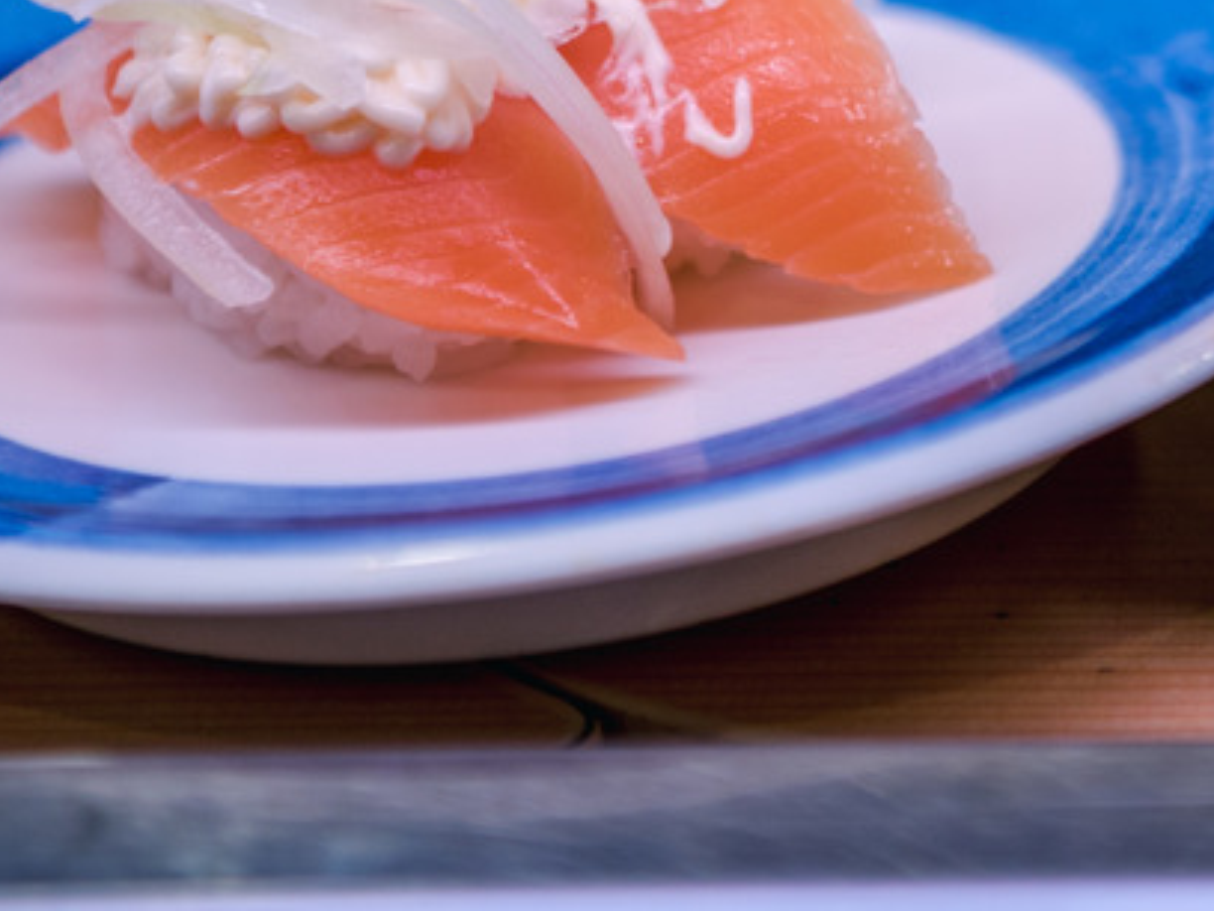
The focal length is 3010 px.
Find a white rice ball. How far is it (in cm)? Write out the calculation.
Location: (302, 314)
Endpoints: (102, 251), (507, 355)
Size in the image = sqrt((507 - 102)^2 + (355 - 251)^2) = 418 px
Real size: about 3.3 cm
Depth = focal length * real size / size in the image = 3010 * 3.3 / 418 = 23.8 cm
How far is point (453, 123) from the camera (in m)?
0.23
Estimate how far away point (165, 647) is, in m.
0.21
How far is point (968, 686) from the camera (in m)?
0.21
